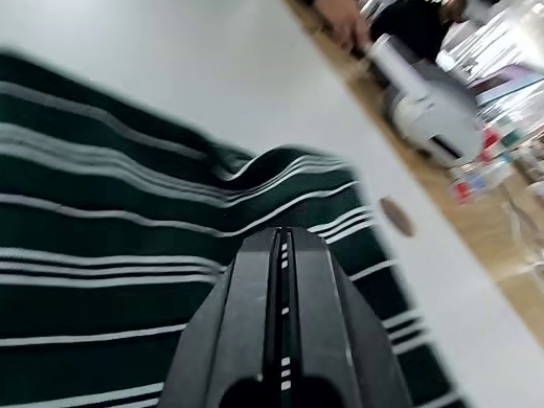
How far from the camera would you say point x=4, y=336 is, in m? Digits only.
0.101
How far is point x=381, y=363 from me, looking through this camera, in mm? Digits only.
56
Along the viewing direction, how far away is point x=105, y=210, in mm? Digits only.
143
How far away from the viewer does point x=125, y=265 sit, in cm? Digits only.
13.6
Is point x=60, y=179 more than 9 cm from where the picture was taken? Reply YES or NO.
YES
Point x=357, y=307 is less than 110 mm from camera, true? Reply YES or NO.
YES
